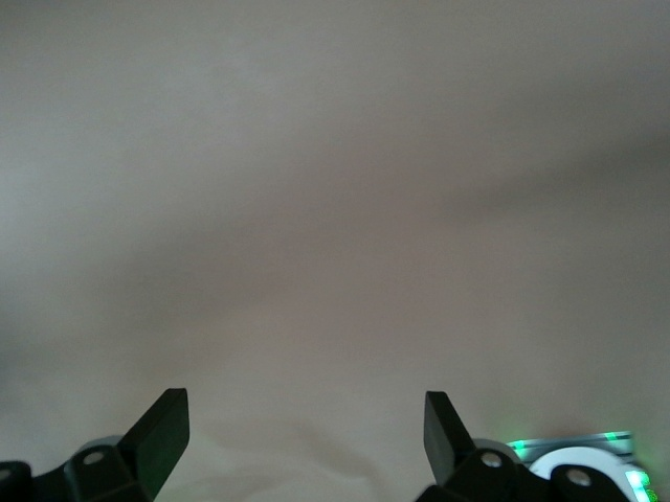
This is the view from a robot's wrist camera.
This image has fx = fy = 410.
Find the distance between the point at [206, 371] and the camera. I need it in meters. 0.701 meters
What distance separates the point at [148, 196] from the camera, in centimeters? 57.7 centimeters
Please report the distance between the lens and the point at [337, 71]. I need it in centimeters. 46.7 centimeters
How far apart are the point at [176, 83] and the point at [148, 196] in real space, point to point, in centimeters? 16.6 centimeters
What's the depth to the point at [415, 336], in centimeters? 60.0 centimeters
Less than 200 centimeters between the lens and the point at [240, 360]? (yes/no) yes
